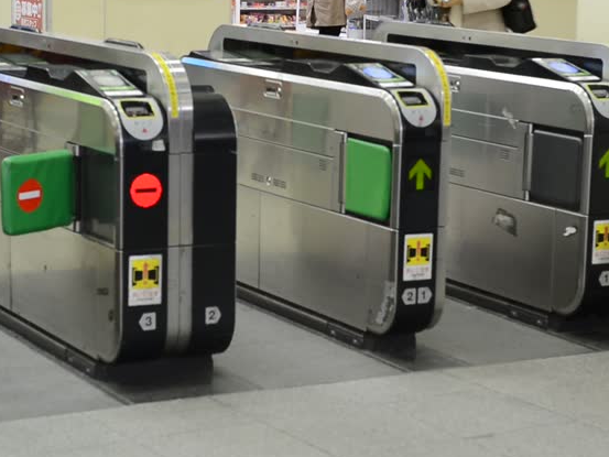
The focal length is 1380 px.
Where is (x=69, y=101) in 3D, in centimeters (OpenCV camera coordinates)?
(-88, -47, 514)

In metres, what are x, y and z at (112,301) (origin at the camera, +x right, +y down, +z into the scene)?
(-0.70, 0.27, 5.05)

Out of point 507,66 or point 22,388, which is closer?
point 22,388

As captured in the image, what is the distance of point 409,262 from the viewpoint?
5529mm

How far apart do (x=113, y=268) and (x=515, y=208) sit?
6.84 ft

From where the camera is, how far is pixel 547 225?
6.10 meters

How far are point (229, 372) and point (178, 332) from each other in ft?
1.01

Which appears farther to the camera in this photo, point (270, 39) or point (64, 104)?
point (270, 39)

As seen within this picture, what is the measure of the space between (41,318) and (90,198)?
2.55ft

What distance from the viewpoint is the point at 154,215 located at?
4962 mm

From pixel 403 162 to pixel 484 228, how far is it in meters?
1.18

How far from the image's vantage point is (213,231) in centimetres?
511

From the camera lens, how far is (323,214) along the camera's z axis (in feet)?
19.4

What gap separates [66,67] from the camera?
5522 mm

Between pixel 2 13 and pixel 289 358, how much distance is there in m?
4.03

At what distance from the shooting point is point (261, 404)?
4906mm

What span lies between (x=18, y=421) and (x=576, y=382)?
2.12 meters

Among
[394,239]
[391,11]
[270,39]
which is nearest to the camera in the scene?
[394,239]

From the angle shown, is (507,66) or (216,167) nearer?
(216,167)

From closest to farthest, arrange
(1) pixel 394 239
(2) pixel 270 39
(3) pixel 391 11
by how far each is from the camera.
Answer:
(1) pixel 394 239, (2) pixel 270 39, (3) pixel 391 11

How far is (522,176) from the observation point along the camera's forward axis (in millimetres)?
6190

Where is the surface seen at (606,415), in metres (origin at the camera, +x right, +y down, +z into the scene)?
(1.06, 0.66, 4.87)

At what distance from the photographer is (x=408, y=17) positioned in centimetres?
870
